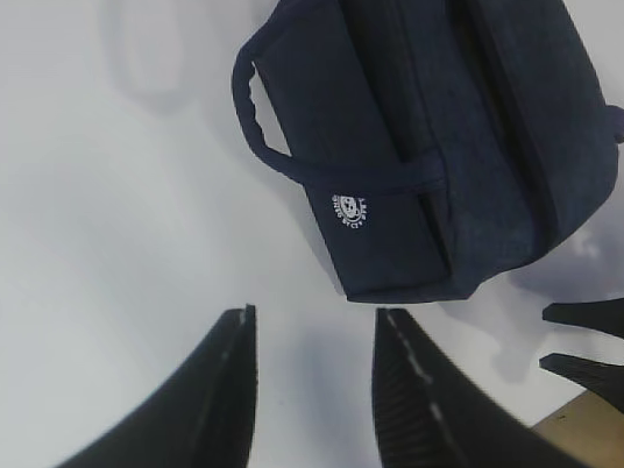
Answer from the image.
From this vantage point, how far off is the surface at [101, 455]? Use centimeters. about 7.0 centimeters
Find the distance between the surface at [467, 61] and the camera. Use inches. about 11.6 inches
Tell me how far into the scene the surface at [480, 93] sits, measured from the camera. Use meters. about 0.295 meters
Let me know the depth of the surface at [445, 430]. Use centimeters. about 7.7 centimeters
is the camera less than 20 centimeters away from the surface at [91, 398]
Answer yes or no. no
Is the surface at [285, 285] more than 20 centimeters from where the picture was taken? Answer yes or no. yes
